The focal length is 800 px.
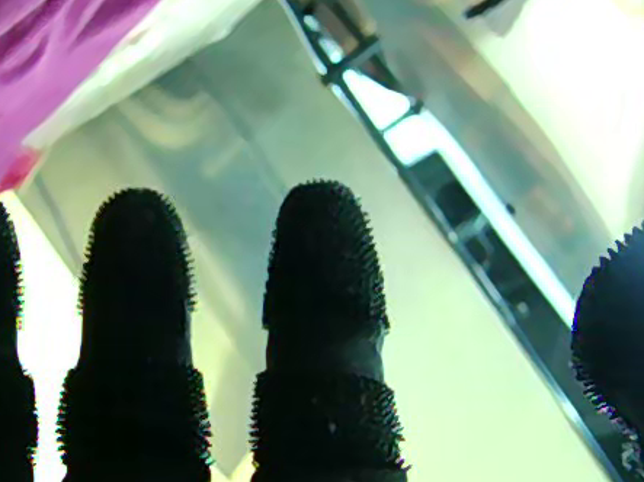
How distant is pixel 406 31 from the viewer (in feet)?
5.517

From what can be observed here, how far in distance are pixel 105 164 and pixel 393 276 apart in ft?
1.474

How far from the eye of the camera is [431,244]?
1199 mm

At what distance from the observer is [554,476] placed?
1226 millimetres

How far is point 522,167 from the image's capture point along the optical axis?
175.7 cm

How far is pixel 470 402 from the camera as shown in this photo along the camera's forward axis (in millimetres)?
1150

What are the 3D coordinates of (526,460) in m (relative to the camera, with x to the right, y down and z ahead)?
(0.264, 0.298, 1.193)

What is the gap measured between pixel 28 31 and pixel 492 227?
137.6cm

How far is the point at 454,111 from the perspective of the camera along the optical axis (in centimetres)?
167.3

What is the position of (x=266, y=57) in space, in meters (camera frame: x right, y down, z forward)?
(-0.077, -0.247, 1.074)

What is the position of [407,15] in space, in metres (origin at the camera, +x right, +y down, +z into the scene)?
(0.165, -0.466, 1.705)

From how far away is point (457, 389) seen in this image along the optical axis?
3.736 feet

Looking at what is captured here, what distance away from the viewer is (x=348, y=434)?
0.111 m

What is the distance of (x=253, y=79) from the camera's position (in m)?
1.045
